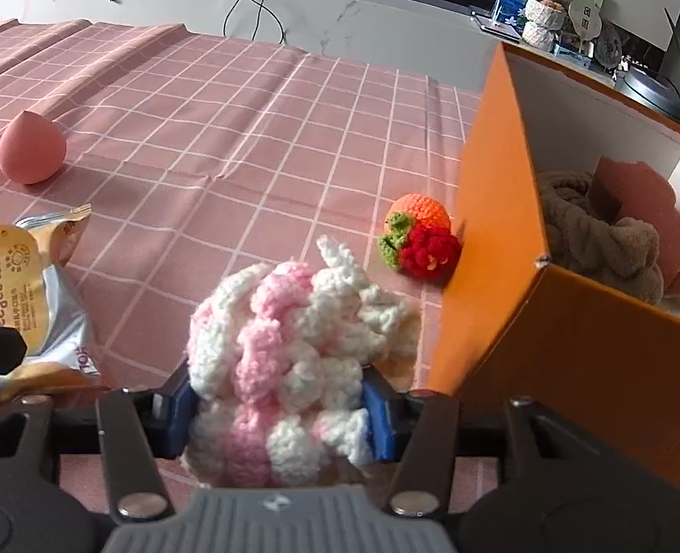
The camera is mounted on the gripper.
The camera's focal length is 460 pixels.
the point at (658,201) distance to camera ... 29.1 centimetres
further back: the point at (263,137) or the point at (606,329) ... the point at (263,137)
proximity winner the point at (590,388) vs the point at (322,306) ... the point at (322,306)
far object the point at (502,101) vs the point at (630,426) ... the point at (502,101)
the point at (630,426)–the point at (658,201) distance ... 20.9 centimetres
